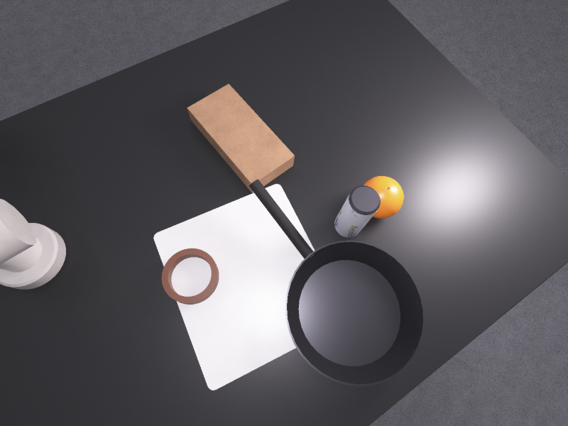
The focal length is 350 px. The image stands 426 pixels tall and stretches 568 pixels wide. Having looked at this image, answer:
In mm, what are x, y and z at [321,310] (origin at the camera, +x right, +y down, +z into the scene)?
(67, 176, 624)

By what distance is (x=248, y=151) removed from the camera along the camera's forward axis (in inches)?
27.14

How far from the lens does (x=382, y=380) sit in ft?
1.803

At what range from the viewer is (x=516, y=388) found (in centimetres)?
147.7

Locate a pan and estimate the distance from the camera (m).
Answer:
(350,307), 0.629 m

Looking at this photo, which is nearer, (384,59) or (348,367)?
(348,367)

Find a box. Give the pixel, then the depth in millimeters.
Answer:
(241, 137), 700 millimeters

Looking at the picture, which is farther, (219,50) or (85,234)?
(219,50)

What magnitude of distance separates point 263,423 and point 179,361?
17.1 centimetres

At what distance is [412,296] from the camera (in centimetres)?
61.2

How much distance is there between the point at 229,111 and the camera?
72.1cm

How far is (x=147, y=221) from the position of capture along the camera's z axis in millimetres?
672

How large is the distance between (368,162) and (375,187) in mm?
119

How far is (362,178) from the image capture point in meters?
0.730

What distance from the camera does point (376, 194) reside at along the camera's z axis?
0.569m

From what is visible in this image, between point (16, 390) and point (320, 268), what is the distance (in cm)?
54.1

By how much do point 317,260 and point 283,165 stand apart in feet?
0.663

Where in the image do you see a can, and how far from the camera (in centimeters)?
(357, 211), 56.0 centimeters

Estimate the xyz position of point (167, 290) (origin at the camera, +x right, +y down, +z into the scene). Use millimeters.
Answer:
(-203, 136, 603)

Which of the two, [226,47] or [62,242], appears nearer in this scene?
[62,242]
